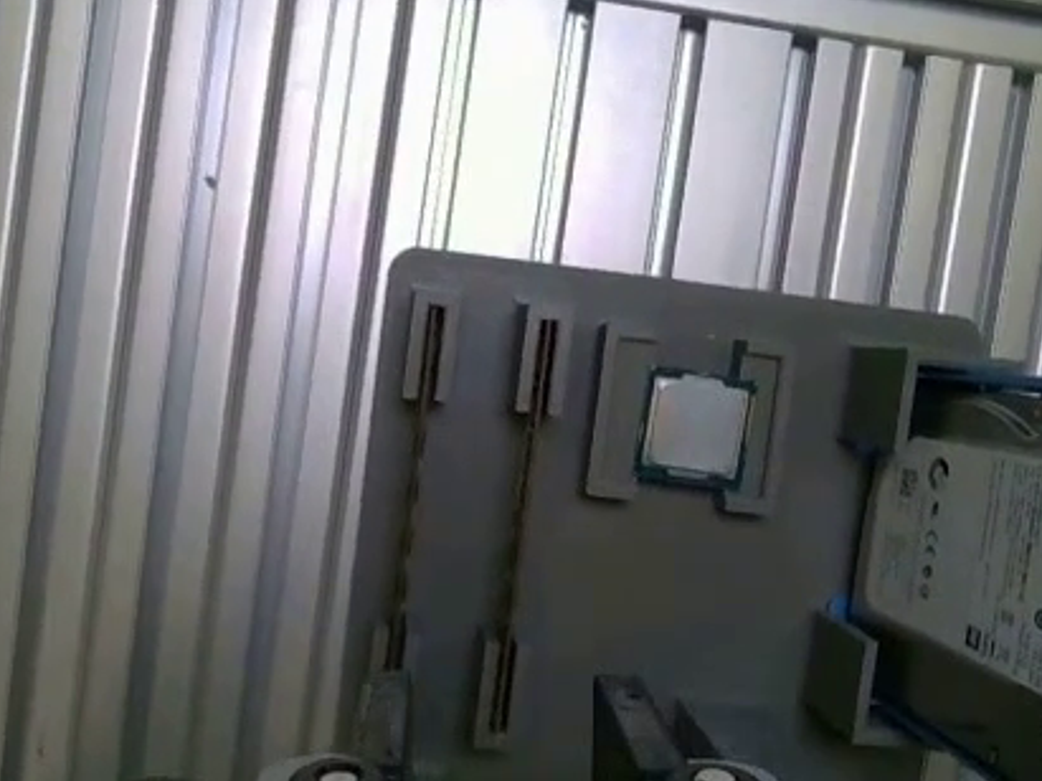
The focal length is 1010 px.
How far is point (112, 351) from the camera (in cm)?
33.8
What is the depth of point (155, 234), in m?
0.337
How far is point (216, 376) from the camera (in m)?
0.340
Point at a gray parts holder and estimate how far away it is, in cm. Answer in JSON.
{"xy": [536, 564], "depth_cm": 33.9}
